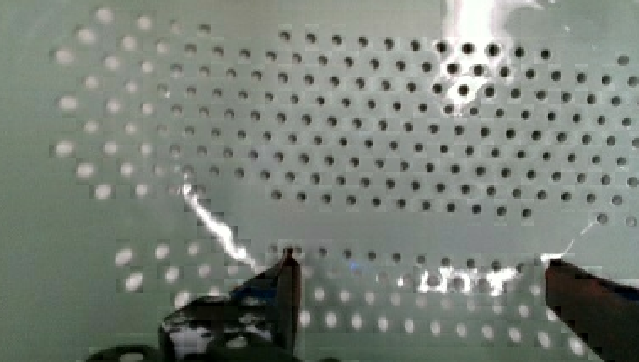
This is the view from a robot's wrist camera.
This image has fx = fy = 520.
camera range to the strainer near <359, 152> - 7.2 in
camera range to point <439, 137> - 7.1 in
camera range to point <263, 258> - 7.2 in
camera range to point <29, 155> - 7.1 in
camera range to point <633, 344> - 5.0 in
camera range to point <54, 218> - 7.2 in
